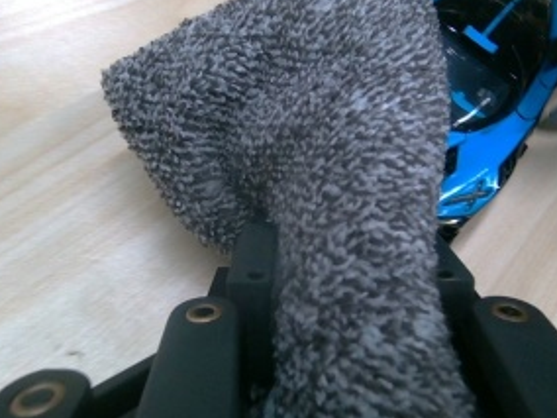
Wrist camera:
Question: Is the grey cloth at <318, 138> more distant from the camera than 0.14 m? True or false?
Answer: false

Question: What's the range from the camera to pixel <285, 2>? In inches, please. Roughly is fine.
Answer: 4 in

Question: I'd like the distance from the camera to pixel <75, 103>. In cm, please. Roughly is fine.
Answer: 13 cm

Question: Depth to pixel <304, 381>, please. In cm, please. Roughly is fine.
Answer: 6 cm

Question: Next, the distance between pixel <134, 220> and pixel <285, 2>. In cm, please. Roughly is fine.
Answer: 7 cm

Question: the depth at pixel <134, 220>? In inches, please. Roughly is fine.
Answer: 5 in

